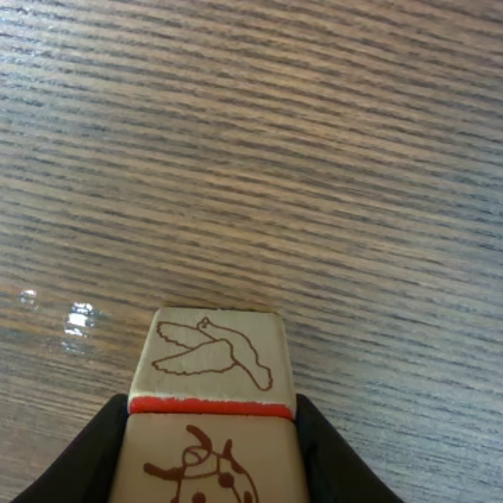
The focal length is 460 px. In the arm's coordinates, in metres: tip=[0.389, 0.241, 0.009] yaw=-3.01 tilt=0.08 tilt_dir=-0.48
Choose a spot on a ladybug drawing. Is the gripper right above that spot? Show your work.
Ladybug drawing: at (213, 481)
Spot straight below the gripper: (215, 362)
Gap right in the picture: about 0.002 m
Gap up in the picture: about 0.011 m (measured parallel to the ground, though from here the point appears below the landing spot)
Picture right, in the arm's axes = (cos(yaw), sin(yaw)) = (cos(-3.01), sin(-3.01)) = (-0.991, -0.131)
Picture up, in the arm's axes = (-sin(yaw), cos(yaw)) = (0.131, -0.991)
Move = gap right * picture right + gap up * picture up = 0.002 * (-0.991, -0.131) + 0.011 * (0.131, -0.991) = (-0.001, -0.011) m
Target = tip + move = (0.389, 0.241) + (-0.001, -0.011) = (0.388, 0.230) m
Distance to move = sqrt((-0.001)^2 + (-0.011)^2) = 0.011 m
Lined up (within 0.02 m)? 0.011 < 0.02, so yes
